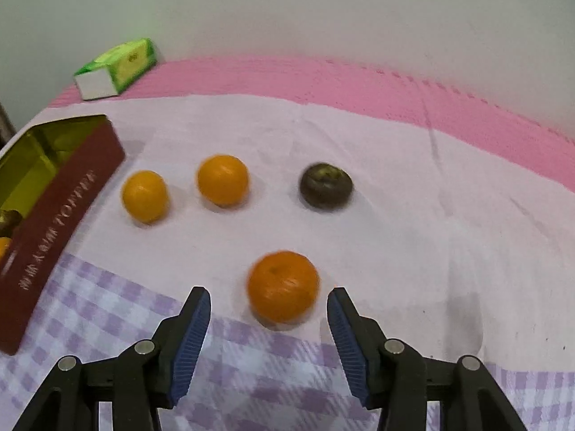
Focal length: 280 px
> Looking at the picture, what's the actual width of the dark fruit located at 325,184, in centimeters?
3.6 cm
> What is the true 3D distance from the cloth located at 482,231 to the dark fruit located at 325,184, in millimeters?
135 mm
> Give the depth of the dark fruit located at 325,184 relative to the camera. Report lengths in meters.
0.182 m
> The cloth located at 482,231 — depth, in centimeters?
17.0 cm
